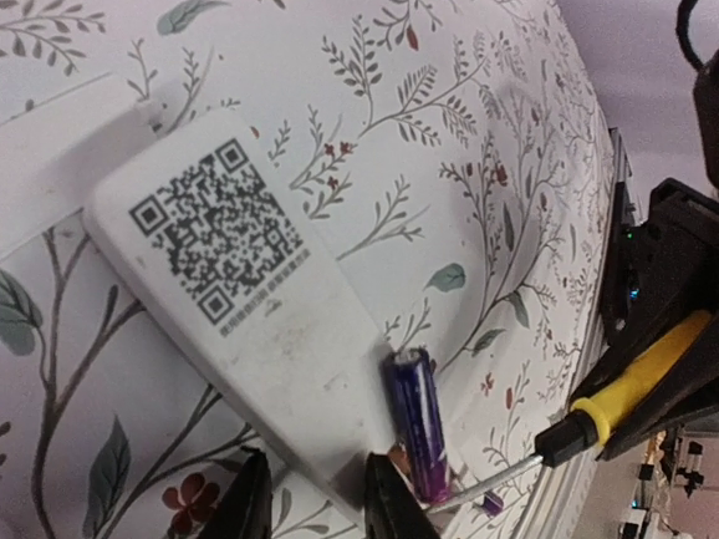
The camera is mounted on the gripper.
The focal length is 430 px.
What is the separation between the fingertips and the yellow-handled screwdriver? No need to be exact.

It's 90mm.

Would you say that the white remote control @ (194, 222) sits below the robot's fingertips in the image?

No.

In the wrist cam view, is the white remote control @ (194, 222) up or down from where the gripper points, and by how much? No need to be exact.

I'd say 62mm up.

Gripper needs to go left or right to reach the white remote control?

My answer: left.

